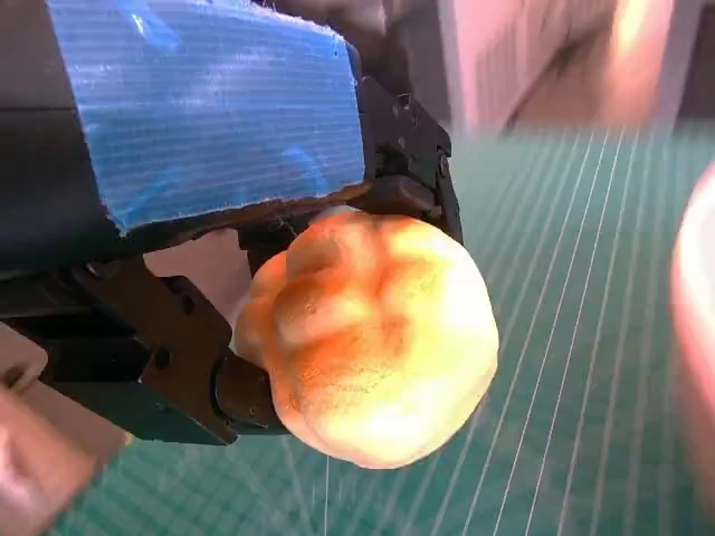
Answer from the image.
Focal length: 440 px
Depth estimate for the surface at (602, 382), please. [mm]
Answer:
approx. 185 mm
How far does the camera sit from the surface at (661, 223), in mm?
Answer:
approx. 249 mm
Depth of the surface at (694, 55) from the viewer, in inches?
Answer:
approx. 40.1 in
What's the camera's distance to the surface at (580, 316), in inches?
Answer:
approx. 8.4 in
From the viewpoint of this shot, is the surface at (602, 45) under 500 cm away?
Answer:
yep
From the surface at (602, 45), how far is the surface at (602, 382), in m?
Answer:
approx. 2.638 m
